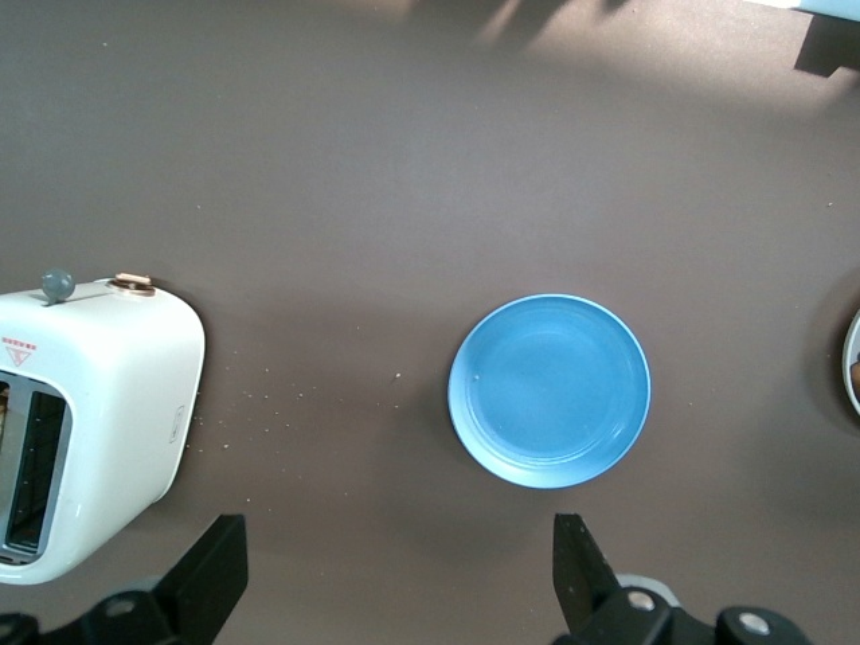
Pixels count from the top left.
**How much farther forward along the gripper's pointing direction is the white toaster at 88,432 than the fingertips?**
21.1 cm

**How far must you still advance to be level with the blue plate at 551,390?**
36.8 cm

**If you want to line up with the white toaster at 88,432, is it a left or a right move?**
Left

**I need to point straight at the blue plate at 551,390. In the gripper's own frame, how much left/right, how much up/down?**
Right: 13.0 cm; down: 3.4 cm

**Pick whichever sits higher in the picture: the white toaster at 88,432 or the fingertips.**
The white toaster at 88,432

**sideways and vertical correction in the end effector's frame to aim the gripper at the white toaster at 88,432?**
Left: 24.4 cm; down: 3.3 cm

